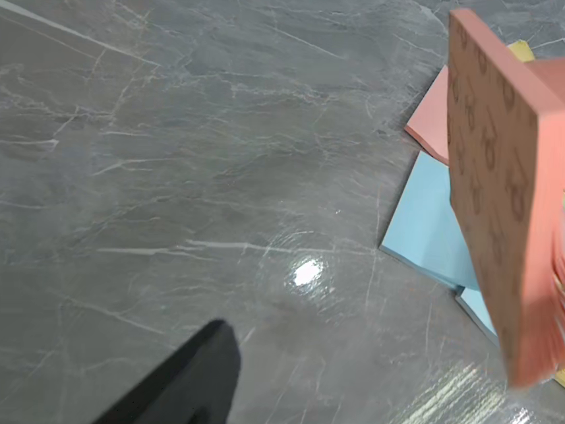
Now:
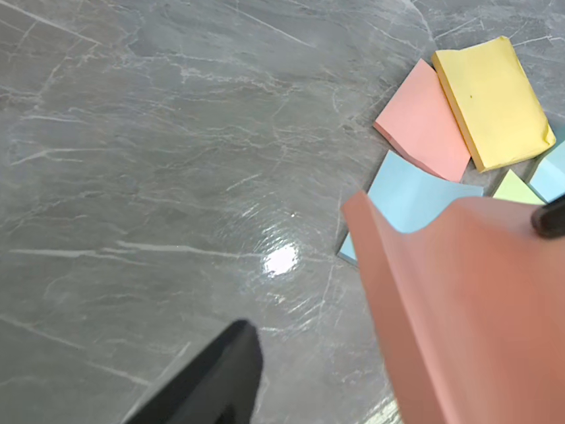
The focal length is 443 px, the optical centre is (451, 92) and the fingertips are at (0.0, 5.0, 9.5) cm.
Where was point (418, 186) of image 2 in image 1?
[449, 183]
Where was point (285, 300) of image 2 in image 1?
[335, 290]
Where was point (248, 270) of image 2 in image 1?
[301, 264]
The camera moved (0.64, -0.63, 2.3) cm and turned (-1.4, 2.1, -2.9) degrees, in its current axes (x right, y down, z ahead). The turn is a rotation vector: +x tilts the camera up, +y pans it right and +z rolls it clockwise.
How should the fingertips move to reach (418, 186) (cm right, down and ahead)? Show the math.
Same point in image 1: (449, 183)
Lens distortion: small
Corrected for the turn = (449, 183) rotated by (1.4, -2.1, 2.9) degrees = (428, 171)
Parallax in y = 171 − 186 = -15 px
Pixels from centre = 171 − 92 = 79 px
Depth = (focal length × move down − pixels from centre × move ahead) / parallax = (443 × (-0.63) − 79 × 2.3) / (-15) = (-279.09 − 181.7) / (-15) = -460.79 / (-15) = 30.7 cm
Right of the camera ≈ -2.3 cm
Down from the camera ≈ 6.1 cm
From the fingertips = (right, down, depth) − fingertips = (-2.3, 6.1, 30.7) − (0.0, 5.0, 9.5) = (-2.3, 1.1, 21.2) cm
Would closing now pinch that exact spot? no
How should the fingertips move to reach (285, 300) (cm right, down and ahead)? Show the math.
Same point in image 1: (335, 290)
Lens distortion: small
Corrected for the turn = (335, 290) rotated by (1.4, -2.1, 2.9) degrees = (309, 273)
Parallax in y = 273 − 300 = -27 px
Pixels from centre = 273 − 92 = 181 px
Depth = (focal length × move down − pixels from centre × move ahead) / parallax = (443 × (-0.63) − 181 × 2.3) / (-27) = (-279.09 − 416.3) / (-27) = -695.39 / (-27) = 25.8 cm
Right of the camera ≈ -9.6 cm
Down from the camera ≈ 11.3 cm
From the fingertips = (right, down, depth) − fingertips = (-9.6, 11.3, 25.8) − (0.0, 5.0, 9.5) = (-9.6, 6.3, 16.3) cm
Would closing now pinch that exact spot? no
